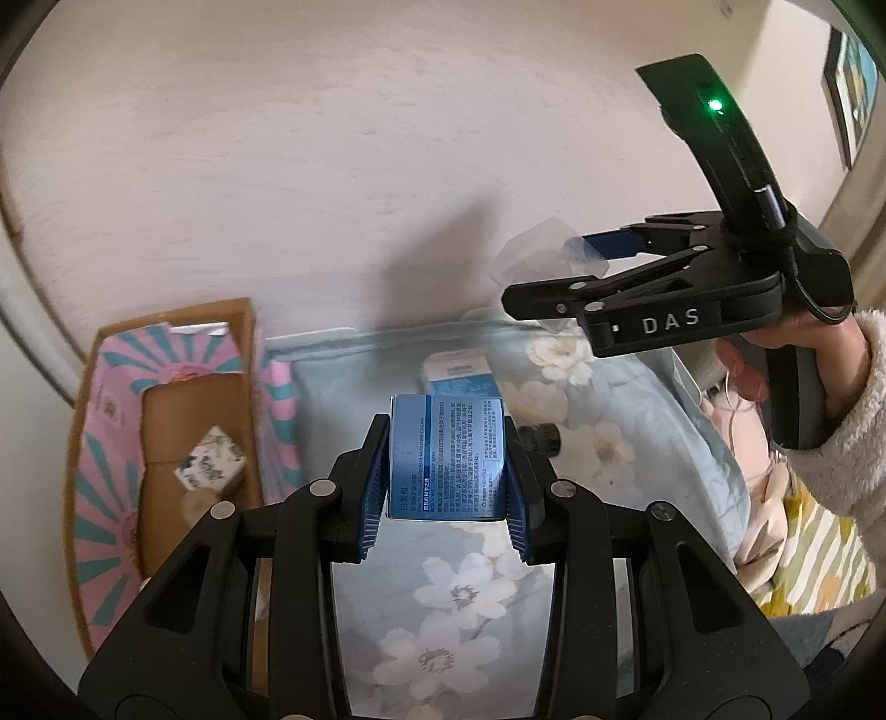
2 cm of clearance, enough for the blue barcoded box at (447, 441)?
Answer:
No.
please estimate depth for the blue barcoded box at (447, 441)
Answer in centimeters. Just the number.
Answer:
10.1
